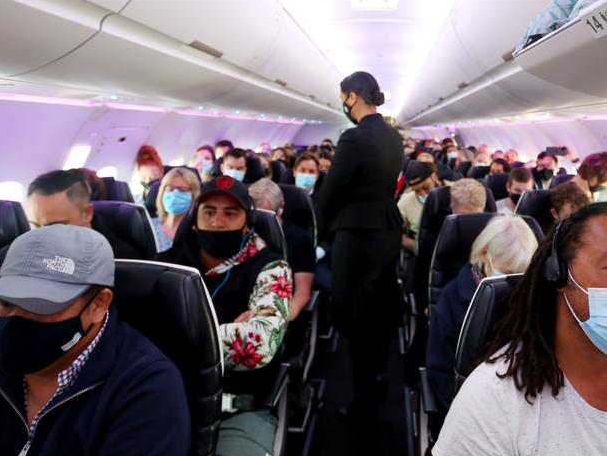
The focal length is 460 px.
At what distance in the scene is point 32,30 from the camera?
238cm

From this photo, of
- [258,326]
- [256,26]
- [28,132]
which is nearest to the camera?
[258,326]

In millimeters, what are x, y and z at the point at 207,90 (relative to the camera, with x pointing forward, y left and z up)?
(5426, 1133, 1625)

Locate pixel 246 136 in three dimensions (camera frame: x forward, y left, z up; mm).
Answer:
(13933, 1729, 2779)

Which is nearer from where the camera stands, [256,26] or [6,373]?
[6,373]

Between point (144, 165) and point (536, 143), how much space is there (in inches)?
385

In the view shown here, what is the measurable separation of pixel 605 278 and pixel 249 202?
1685 mm

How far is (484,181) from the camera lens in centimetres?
640

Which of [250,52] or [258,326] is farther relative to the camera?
[250,52]

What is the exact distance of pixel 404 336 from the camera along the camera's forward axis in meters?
4.69

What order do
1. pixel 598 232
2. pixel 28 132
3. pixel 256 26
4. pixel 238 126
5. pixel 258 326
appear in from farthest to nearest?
pixel 238 126 > pixel 28 132 > pixel 256 26 > pixel 258 326 > pixel 598 232

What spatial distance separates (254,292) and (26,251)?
3.56ft

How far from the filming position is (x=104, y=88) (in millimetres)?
4003

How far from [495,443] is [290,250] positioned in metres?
2.12

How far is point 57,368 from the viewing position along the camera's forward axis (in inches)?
57.2

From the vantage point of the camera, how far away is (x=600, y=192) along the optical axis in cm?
482

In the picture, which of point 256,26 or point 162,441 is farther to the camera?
point 256,26

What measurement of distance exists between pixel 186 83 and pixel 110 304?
360 centimetres

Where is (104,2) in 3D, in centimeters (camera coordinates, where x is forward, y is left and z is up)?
(242, 105, 119)

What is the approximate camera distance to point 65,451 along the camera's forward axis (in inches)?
54.0

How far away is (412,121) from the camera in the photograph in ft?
68.5

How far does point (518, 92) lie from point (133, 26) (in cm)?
412

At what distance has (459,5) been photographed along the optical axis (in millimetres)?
4162
